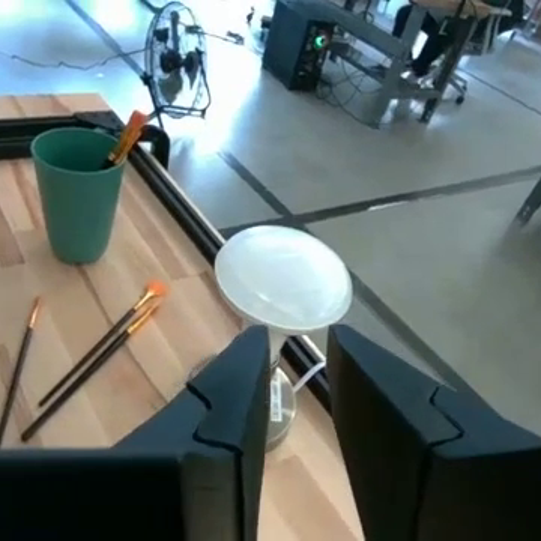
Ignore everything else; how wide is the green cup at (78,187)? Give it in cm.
7.8 cm
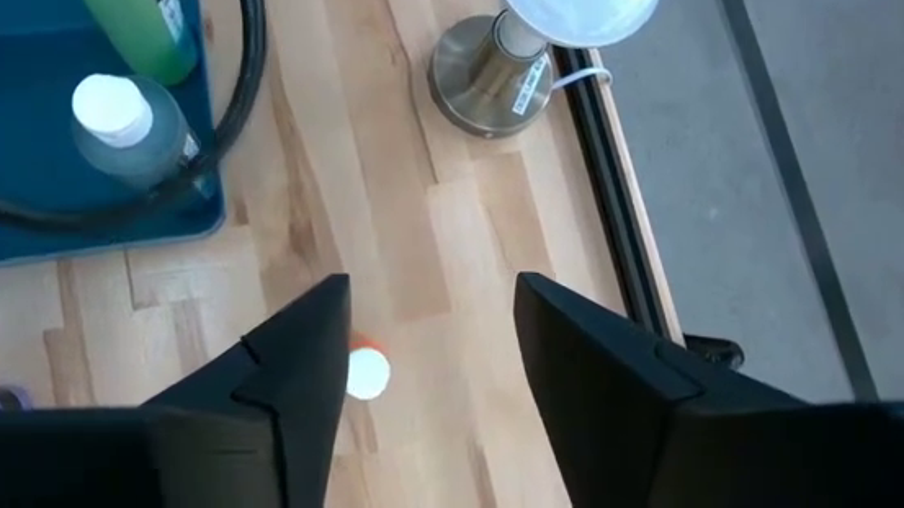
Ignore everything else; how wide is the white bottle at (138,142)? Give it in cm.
4.7 cm
